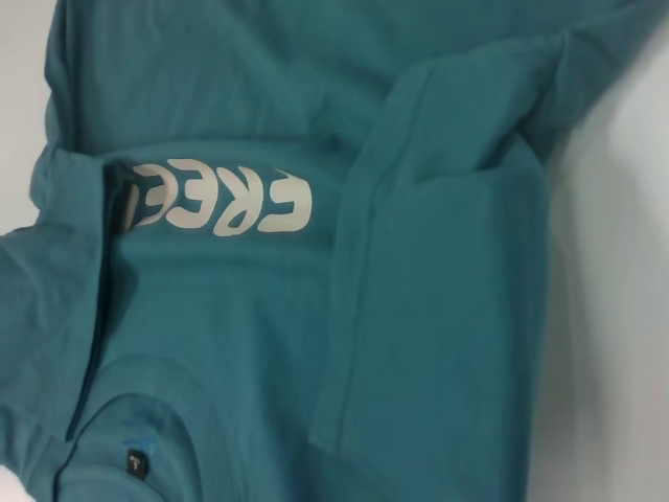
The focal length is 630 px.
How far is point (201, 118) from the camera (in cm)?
41.9
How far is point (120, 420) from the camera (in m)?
0.394
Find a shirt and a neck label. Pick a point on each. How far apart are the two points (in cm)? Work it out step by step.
Shirt: pixel (251, 94), depth: about 39.2 cm
Neck label: pixel (134, 460), depth: about 37.7 cm
Gap across the image: about 23.0 cm
Depth gap = 39.2 - 37.7 = 1.5 cm
Distance = sqrt(gap across the image^2 + depth gap^2) = sqrt(23.0^2 + 1.5^2) = 23.0 cm
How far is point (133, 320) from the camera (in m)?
0.407
